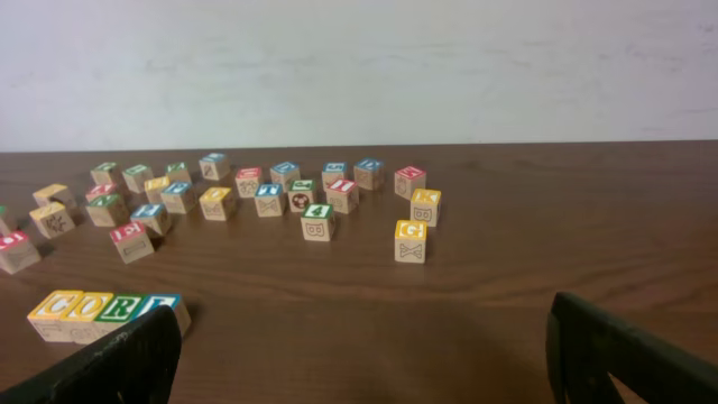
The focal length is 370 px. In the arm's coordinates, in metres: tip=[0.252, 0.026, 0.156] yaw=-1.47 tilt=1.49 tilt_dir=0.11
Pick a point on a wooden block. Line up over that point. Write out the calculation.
Wooden block: at (410, 236)
Going straight down, the gripper lands: below the picture
Gap right in the picture ~ 0.043 m
Gap up in the picture ~ 0.223 m
Picture right, in the arm's axes = (cos(yaw), sin(yaw)) = (cos(-1.47), sin(-1.47)) = (0.101, -0.995)
Picture up, in the arm's axes = (-sin(yaw), cos(yaw)) = (0.995, 0.101)
Move = gap right * picture right + gap up * picture up = 0.043 * (0.101, -0.995) + 0.223 * (0.995, 0.101) = (0.226, -0.020) m
Goal = tip + move = (0.252, 0.026) + (0.226, -0.020) = (0.478, 0.006) m
Distance to move = sqrt(0.226**2 + (-0.020)**2) = 0.227 m
Already lined up (within 0.02 m)? 0.227 >= 0.02, so no
